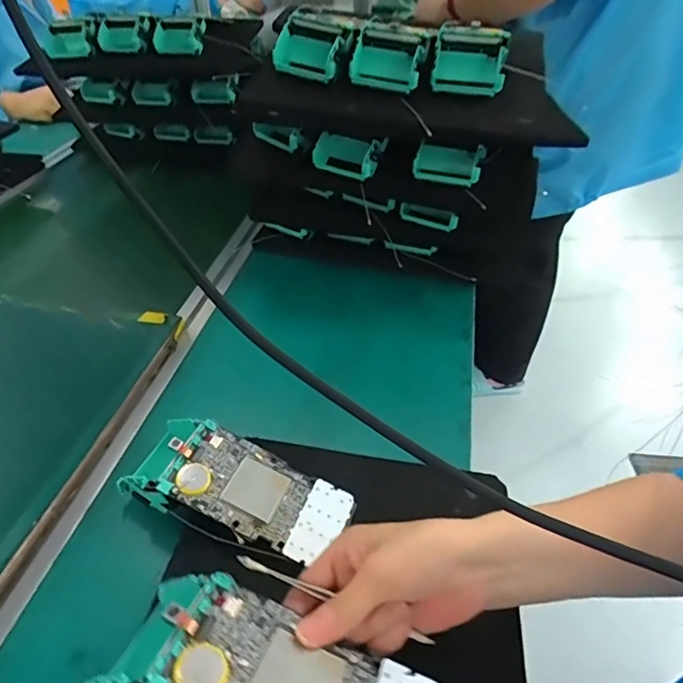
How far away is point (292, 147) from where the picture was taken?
0.590 meters

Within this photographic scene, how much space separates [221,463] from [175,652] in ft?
0.515

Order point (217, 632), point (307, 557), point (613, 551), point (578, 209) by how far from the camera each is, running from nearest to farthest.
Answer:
point (613, 551) < point (217, 632) < point (307, 557) < point (578, 209)

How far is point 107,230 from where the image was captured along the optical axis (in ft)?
3.456

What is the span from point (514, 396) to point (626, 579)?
132.0cm

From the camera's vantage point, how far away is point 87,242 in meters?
1.020

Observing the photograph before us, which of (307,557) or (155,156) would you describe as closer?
(307,557)

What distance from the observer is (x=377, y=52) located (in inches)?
20.83

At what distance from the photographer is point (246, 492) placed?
0.381 meters

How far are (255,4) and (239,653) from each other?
1.942 metres

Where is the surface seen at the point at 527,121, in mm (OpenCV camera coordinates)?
(186, -221, 510)

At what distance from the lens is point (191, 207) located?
3.249ft

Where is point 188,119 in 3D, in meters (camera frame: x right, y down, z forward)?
(-0.268, -0.388, 0.892)

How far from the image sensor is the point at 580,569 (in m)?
0.302

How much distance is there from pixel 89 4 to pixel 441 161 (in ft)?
5.695

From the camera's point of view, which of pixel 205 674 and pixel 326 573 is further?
pixel 326 573

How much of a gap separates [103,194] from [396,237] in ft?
2.243

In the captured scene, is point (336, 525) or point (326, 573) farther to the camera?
point (336, 525)

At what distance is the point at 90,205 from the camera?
101.6 cm

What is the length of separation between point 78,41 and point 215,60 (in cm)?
21.6

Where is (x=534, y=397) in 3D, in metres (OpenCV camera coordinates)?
(0.608, 0.175, 1.607)

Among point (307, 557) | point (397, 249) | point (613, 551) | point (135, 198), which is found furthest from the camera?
point (397, 249)

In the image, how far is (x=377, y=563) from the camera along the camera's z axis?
0.894 ft
